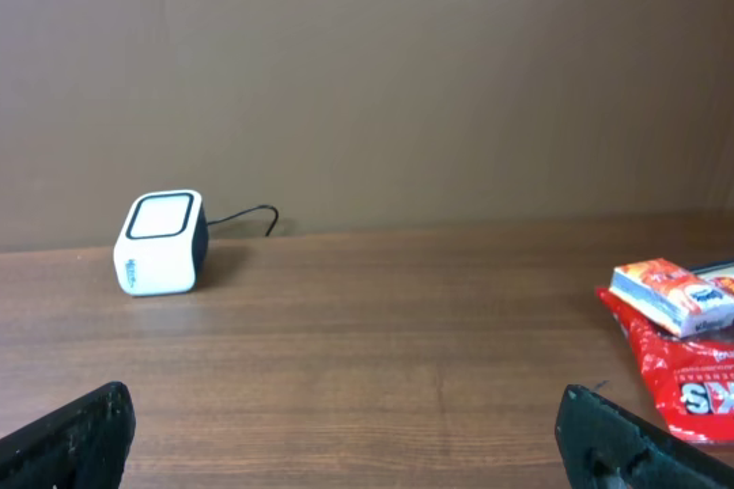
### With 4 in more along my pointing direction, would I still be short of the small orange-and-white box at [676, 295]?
yes

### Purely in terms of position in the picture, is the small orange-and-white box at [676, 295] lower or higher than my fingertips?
higher

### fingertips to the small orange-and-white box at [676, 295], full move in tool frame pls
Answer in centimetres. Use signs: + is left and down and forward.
(-26.1, 11.1, 22.8)

